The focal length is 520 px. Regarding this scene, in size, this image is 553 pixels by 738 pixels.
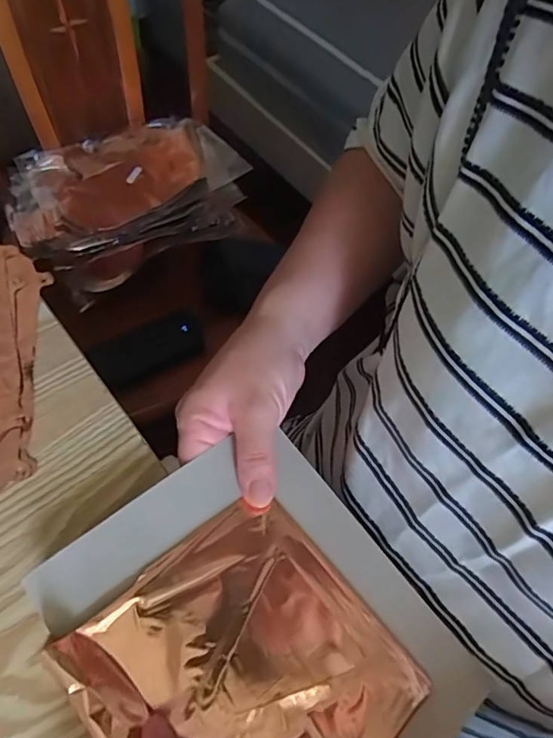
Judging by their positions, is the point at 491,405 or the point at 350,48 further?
the point at 350,48

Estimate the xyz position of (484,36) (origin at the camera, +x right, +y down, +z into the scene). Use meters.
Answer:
(0.091, -0.145, 0.229)

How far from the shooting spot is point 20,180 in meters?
0.810

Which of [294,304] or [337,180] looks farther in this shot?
[337,180]

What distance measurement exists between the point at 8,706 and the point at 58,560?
0.231 ft

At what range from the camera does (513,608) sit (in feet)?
0.853

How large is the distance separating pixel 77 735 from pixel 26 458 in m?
0.151

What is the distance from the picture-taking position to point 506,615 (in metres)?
0.266

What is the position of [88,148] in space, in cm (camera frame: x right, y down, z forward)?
(-29.9, -35.0, 81.9)

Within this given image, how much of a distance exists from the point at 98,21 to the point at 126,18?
4.6cm

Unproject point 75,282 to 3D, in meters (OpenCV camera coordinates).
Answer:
(-0.296, -0.127, 0.761)

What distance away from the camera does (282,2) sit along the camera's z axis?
4.969 ft

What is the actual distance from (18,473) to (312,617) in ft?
0.627

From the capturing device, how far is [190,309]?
80.4 cm

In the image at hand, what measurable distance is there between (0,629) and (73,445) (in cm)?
10.5

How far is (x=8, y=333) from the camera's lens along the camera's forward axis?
36.8 centimetres

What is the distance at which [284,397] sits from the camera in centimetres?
31.2

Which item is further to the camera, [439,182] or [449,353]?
[439,182]

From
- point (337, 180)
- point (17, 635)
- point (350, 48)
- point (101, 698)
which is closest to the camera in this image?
point (101, 698)

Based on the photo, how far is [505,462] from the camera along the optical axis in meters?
0.233

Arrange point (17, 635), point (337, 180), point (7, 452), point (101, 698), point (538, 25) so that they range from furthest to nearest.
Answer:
1. point (337, 180)
2. point (7, 452)
3. point (17, 635)
4. point (101, 698)
5. point (538, 25)

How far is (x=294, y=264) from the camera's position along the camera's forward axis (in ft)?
1.142

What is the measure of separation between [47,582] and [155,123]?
0.813m
